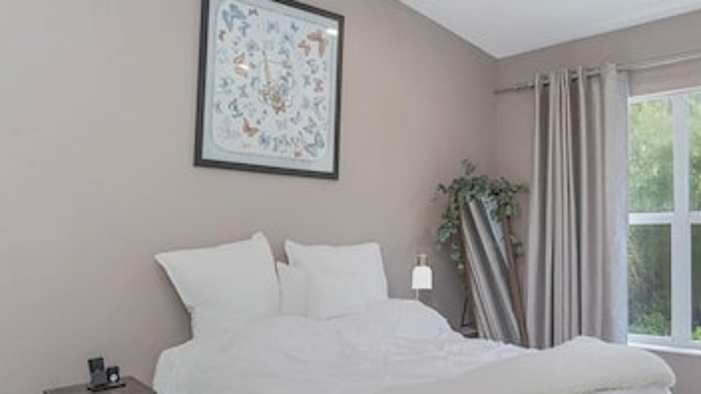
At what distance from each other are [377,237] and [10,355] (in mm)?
2075

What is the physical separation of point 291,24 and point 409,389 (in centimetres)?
241

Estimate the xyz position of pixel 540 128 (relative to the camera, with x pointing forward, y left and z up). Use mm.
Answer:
(4530, -1382, 498)

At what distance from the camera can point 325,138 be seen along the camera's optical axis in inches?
155

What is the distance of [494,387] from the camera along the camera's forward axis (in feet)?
6.78

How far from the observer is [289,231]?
379cm

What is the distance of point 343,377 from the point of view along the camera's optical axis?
2578mm

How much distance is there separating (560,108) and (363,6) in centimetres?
152

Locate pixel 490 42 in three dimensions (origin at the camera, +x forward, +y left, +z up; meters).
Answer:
(4.81, -1.08, 1.17)

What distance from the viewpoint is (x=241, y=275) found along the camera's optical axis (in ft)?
10.9

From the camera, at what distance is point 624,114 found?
4.14 m

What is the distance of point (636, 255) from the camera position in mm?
4228

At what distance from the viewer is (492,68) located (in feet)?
16.5

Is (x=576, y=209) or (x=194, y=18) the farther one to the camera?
(x=576, y=209)

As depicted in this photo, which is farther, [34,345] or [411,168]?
[411,168]

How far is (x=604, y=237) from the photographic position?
4.08 metres

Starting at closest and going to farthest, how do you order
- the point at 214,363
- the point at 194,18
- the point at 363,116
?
1. the point at 214,363
2. the point at 194,18
3. the point at 363,116

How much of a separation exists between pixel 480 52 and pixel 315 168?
1.86 meters

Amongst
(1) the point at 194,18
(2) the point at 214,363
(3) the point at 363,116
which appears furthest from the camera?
(3) the point at 363,116

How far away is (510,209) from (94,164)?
2698 millimetres

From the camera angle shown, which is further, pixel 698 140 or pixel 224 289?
pixel 698 140

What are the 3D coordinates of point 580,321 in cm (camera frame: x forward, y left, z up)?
(418, -155, -84)

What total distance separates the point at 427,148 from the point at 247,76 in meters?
1.45
